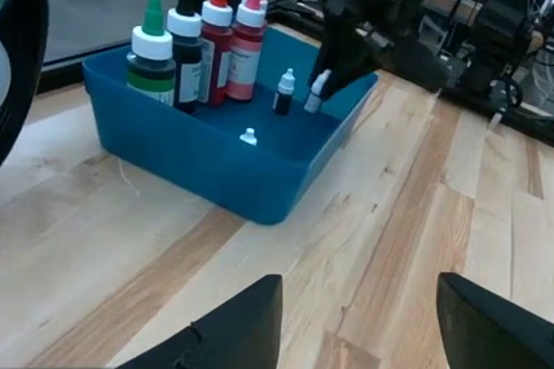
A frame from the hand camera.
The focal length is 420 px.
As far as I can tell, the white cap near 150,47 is thirty centimetres from the camera.
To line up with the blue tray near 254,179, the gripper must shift left.
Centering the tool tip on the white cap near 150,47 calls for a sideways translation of fourteen centimetres left.
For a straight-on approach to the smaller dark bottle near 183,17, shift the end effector thirteen centimetres left and ten centimetres up.
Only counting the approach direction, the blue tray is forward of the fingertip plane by twenty centimetres.
